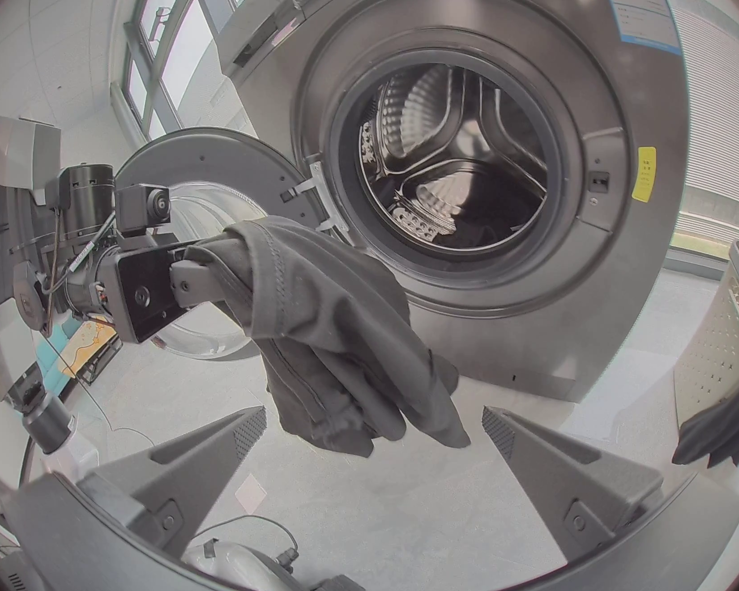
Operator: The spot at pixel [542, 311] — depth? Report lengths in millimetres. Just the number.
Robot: 292
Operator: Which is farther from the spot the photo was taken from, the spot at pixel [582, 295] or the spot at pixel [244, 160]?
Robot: spot at pixel [244, 160]
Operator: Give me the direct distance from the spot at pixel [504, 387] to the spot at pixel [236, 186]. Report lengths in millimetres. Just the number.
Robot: 668
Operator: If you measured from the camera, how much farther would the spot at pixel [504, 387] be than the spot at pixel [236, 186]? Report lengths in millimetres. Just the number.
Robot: 175
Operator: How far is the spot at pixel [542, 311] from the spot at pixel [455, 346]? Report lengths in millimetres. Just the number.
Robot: 207
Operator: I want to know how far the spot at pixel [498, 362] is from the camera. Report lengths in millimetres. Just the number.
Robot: 424
